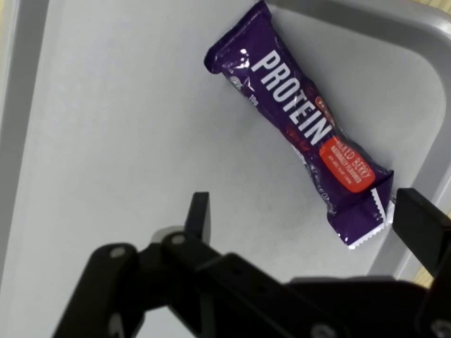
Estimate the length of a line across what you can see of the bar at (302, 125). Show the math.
Physical size ≈ 14.7 cm
Edges: (231, 29), (379, 229)
Apparent size = √((379 - 231)² + (229 - 29)²) = 249 px
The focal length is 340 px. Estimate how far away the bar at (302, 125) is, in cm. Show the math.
Depth = focal length · physical size / apparent size = 340 · 14.7 / 249 = 20.1 cm
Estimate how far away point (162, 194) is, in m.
0.248
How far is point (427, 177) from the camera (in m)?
0.207
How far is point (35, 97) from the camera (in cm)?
25.0
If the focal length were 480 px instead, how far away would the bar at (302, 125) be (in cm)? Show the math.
Depth = focal length · physical size / apparent size = 480 · 14.7 / 249 = 28.3 cm
